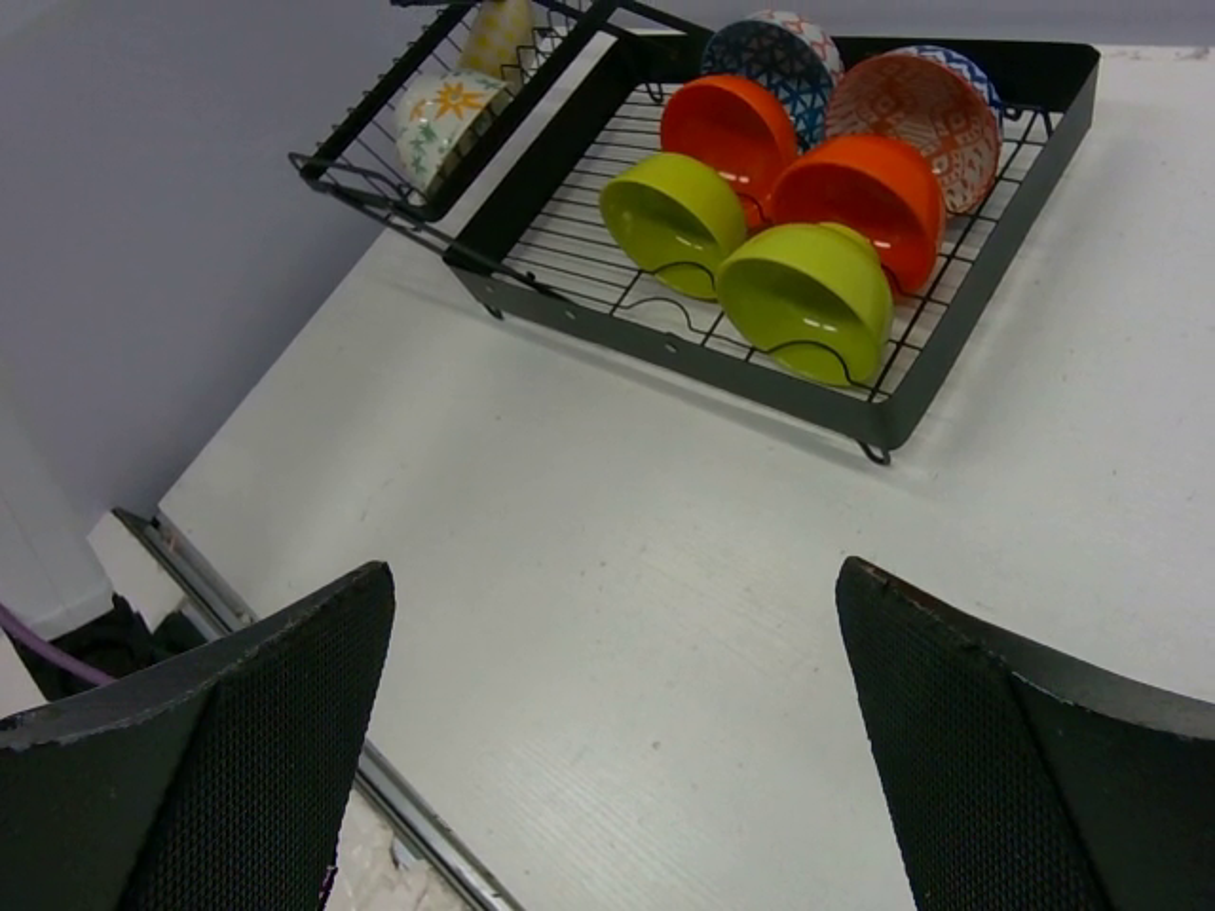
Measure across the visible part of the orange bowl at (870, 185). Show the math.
Real size ~ 9.2 cm
Edge pixels: (800, 159), (940, 240)
Apparent size = sqrt((940 - 800)**2 + (240 - 159)**2) = 162 px
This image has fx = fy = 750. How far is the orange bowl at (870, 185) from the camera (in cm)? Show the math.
Distance from the camera = focal length * real size / apparent size = 750 * 9.2 / 162 = 42.6 cm
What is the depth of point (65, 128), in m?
0.62
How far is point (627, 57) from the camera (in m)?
0.68
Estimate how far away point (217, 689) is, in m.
0.08
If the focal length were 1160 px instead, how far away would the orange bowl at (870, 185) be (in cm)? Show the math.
Distance from the camera = focal length * real size / apparent size = 1160 * 9.2 / 162 = 65.9 cm
